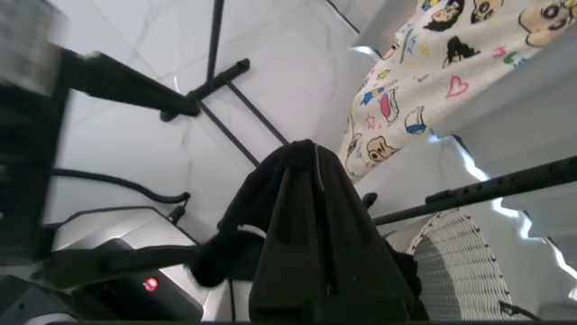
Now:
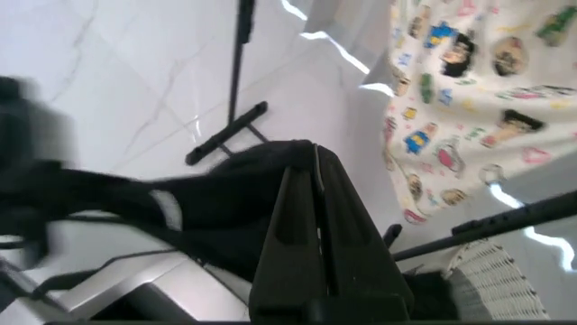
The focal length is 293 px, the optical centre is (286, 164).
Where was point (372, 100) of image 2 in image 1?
[359, 64]
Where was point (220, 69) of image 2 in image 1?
[200, 19]
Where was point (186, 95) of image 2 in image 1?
[162, 45]
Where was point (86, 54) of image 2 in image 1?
out of view
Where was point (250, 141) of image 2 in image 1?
[229, 99]
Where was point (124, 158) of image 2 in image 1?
[93, 109]
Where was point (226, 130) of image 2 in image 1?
[205, 87]
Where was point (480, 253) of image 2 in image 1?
[450, 222]
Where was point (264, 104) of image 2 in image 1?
[246, 61]
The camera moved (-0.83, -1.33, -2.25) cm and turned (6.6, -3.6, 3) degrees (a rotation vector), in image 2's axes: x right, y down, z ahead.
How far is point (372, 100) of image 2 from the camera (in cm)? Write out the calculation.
In image 1: (359, 64)
Lens distortion: small
Corrected for the turn = (359, 64) rotated by (-6.6, 3.6, -3) degrees = (372, 95)
Parallax in y = 95 - 100 = -5 px, too small to triangulate
Depth ~ 139.0 cm
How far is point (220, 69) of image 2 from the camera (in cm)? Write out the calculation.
In image 1: (200, 19)
Lens distortion: small
Corrected for the turn = (200, 19) rotated by (-6.6, 3.6, -3) degrees = (217, 65)
Parallax in y = 65 - 69 = -4 px, too small to triangulate
Depth ~ 125.7 cm
